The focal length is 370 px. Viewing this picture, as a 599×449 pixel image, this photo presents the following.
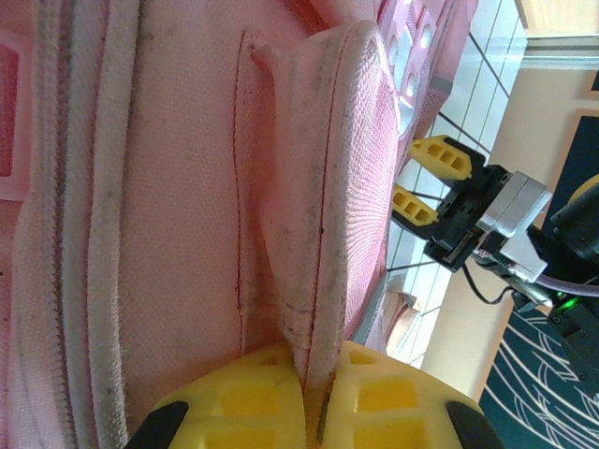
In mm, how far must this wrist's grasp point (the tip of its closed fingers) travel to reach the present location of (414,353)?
654

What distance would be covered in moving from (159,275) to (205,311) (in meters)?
0.015

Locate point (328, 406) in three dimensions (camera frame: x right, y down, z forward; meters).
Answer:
(0.005, 0.030, 0.062)

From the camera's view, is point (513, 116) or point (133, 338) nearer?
point (133, 338)

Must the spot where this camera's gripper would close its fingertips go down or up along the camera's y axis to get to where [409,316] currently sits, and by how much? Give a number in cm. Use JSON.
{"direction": "down", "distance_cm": 8.4}

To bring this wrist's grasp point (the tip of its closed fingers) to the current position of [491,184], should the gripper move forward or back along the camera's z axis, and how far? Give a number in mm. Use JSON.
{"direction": "forward", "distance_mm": 212}

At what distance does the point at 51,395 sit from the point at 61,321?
0.014 meters

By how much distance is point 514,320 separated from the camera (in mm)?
694

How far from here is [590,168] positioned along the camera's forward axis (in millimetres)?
635

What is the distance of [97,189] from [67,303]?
2.0 centimetres

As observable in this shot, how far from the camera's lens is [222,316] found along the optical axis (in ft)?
0.282

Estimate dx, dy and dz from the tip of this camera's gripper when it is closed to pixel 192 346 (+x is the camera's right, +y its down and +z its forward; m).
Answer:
(-0.025, -0.008, -0.013)

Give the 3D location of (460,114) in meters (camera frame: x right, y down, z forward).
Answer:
(0.222, -0.152, 0.501)

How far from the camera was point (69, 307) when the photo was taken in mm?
62

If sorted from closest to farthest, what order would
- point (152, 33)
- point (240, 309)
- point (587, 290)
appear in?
point (152, 33), point (240, 309), point (587, 290)

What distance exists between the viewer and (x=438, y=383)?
71mm

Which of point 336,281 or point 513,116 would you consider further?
point 513,116

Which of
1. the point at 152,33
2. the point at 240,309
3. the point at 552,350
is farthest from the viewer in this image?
the point at 552,350

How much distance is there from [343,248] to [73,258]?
0.046 meters

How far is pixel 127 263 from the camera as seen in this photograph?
0.222ft

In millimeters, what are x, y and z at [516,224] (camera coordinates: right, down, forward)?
(146, -1, 245)

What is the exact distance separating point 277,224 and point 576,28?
0.764m

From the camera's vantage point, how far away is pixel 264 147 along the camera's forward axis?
0.087m

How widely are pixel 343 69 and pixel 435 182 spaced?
1.549 ft

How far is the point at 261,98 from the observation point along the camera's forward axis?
0.281ft

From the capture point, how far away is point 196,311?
0.266 ft
